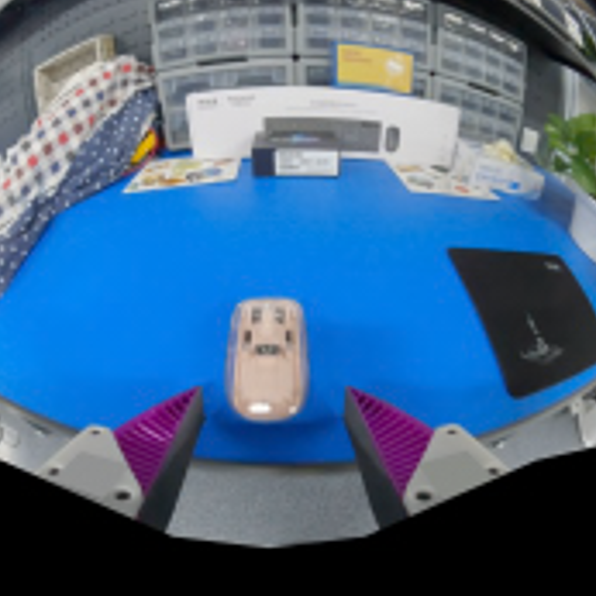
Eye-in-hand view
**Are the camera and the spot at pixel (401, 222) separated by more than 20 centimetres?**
Yes

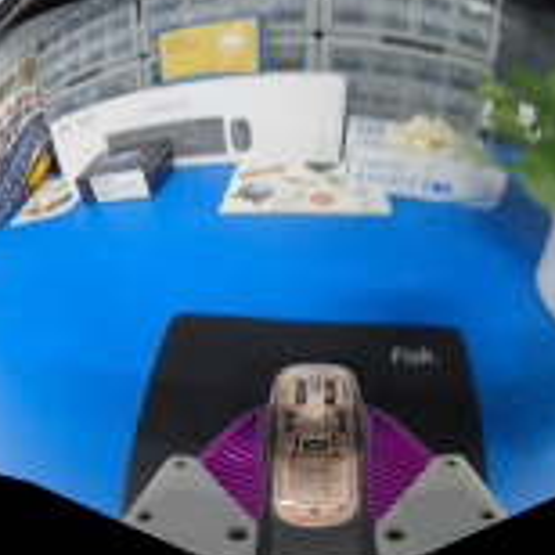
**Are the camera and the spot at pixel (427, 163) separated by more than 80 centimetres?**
No

